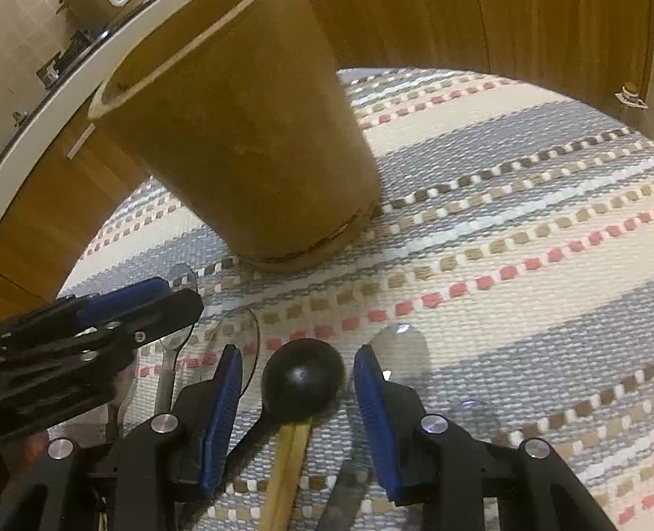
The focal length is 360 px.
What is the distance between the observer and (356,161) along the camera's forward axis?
0.152m

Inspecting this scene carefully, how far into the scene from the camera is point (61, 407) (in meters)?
0.091

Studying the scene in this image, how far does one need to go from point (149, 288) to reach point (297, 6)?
16.7 centimetres

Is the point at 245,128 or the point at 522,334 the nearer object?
the point at 245,128

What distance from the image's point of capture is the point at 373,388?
98mm

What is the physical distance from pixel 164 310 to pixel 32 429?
84mm

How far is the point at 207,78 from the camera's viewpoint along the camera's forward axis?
8.8 centimetres

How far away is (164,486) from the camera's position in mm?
55

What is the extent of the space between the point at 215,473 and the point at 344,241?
0.126 metres

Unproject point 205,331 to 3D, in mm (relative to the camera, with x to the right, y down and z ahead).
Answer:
(-66, 36, 185)

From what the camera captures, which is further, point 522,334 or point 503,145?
point 503,145

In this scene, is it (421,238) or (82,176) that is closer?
(421,238)

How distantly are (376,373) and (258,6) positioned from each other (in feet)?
0.380

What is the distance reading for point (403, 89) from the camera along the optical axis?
223 millimetres

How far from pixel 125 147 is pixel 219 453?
0.348 feet

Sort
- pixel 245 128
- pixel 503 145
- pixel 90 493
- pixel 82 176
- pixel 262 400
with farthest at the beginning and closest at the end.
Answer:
pixel 82 176, pixel 503 145, pixel 262 400, pixel 245 128, pixel 90 493

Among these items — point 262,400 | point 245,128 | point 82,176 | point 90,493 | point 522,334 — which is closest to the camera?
point 90,493

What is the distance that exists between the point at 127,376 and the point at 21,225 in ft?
1.430

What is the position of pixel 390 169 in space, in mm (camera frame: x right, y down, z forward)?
(36, -54, 194)

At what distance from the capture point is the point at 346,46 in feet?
3.202

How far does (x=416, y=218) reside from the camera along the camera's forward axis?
17.2 centimetres

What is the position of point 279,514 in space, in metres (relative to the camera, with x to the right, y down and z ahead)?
(-0.018, 0.106, 0.124)

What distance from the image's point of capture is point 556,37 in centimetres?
64.6
